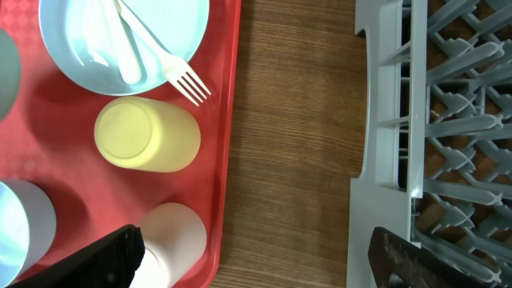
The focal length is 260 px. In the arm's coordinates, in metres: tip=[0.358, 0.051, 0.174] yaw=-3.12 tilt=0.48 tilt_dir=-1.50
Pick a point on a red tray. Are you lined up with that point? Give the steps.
Red tray: at (104, 195)
Where the gripper would land: (258, 184)
Error right in the picture ≈ -0.171 m
Error up in the picture ≈ -0.014 m
Picture right, in the arm's axes = (cos(yaw), sin(yaw)) = (cos(-3.12), sin(-3.12)) = (-1.000, -0.022)
Picture up, in the arm's axes = (-sin(yaw), cos(yaw)) = (0.022, -1.000)
Move = error right × picture right + error up × picture up = -0.171 × (-1.000, -0.022) + (-0.014) × (0.022, -1.000) = (0.171, 0.018) m
Goal = tip + move = (0.358, 0.051) + (0.171, 0.018) = (0.529, 0.069) m
Length of the move = √(0.171² + 0.018²) = 0.172 m
Lined up (within 0.02 m)? 0.172 ≥ 0.02, so no
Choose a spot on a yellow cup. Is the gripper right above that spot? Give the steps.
Yellow cup: at (146, 130)
Where the gripper would land: (258, 184)
Error right in the picture ≈ -0.084 m
Error up in the picture ≈ 0.049 m
Picture right, in the arm's axes = (cos(yaw), sin(yaw)) = (cos(-3.12), sin(-3.12)) = (-1.000, -0.022)
Picture up, in the arm's axes = (-sin(yaw), cos(yaw)) = (0.022, -1.000)
Move = error right × picture right + error up × picture up = -0.084 × (-1.000, -0.022) + 0.049 × (0.022, -1.000) = (0.085, -0.047) m
Goal = tip + move = (0.358, 0.051) + (0.085, -0.047) = (0.443, 0.004) m
Length of the move = √(0.085² + (-0.047)²) = 0.097 m
Lined up (within 0.02 m)? 0.097 ≥ 0.02, so no
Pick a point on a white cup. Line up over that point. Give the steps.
White cup: at (27, 212)
Where the gripper would land: (258, 184)
Error right in the picture ≈ -0.225 m
Error up in the picture ≈ -0.025 m
Picture right, in the arm's axes = (cos(yaw), sin(yaw)) = (cos(-3.12), sin(-3.12)) = (-1.000, -0.022)
Picture up, in the arm's axes = (-sin(yaw), cos(yaw)) = (0.022, -1.000)
Move = error right × picture right + error up × picture up = -0.225 × (-1.000, -0.022) + (-0.025) × (0.022, -1.000) = (0.224, 0.030) m
Goal = tip + move = (0.358, 0.051) + (0.224, 0.030) = (0.582, 0.081) m
Length of the move = √(0.224² + 0.030²) = 0.226 m
Already lined up (within 0.02 m)? 0.226 ≥ 0.02, so no
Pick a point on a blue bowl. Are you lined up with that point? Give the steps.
Blue bowl: at (174, 18)
Where the gripper would land: (258, 184)
Error right in the picture ≈ -0.093 m
Error up in the picture ≈ 0.180 m
Picture right, in the arm's axes = (cos(yaw), sin(yaw)) = (cos(-3.12), sin(-3.12)) = (-1.000, -0.022)
Picture up, in the arm's axes = (-sin(yaw), cos(yaw)) = (0.022, -1.000)
Move = error right × picture right + error up × picture up = -0.093 × (-1.000, -0.022) + 0.180 × (0.022, -1.000) = (0.097, -0.178) m
Goal = tip + move = (0.358, 0.051) + (0.097, -0.178) = (0.455, -0.127) m
Length of the move = √(0.097² + (-0.178)²) = 0.203 m
Lined up (within 0.02 m)? 0.203 ≥ 0.02, so no
